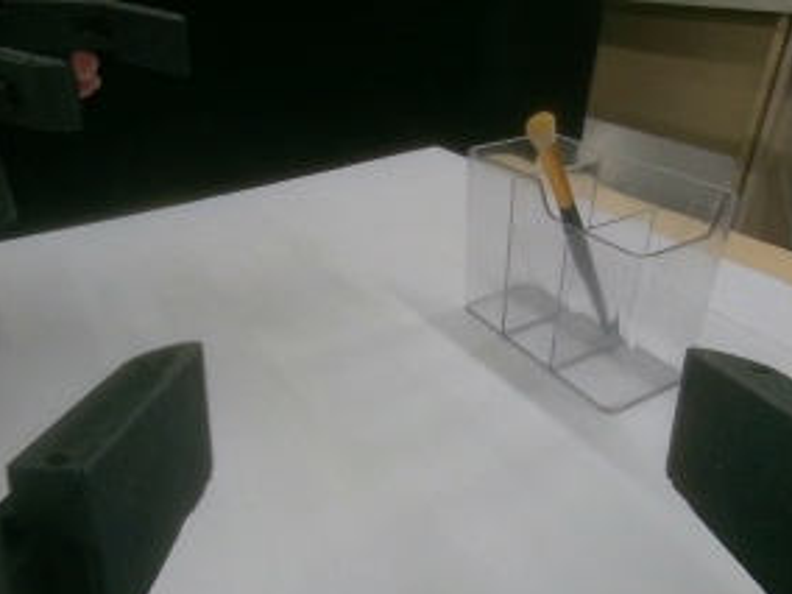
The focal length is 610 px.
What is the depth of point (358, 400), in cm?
31.5
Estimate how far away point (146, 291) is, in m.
0.423
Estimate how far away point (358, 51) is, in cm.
105.8
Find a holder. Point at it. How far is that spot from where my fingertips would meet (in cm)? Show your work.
Where the fingertips would meet: at (432, 369), depth ~ 11.2 cm
Holder: at (592, 291), depth ~ 27.9 cm
Forward = object depth - fingertip depth = 27.9 - 11.2 = 16.7 cm
Right of the fingertips ~ 8.7 cm
Down from the fingertips ~ -2.6 cm
Distance = sqrt(forward**2 + right**2 + down**2) = sqrt(16.7**2 + 8.7**2 + (-2.6)**2) = 19.0 cm
